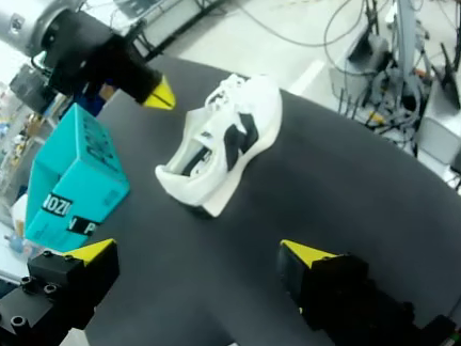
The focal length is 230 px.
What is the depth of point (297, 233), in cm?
28.1
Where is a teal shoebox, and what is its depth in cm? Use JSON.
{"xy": [78, 185], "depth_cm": 43.7}
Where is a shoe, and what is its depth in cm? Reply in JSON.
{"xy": [237, 124], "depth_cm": 35.1}
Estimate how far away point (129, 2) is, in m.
2.120
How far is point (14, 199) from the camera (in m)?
2.593
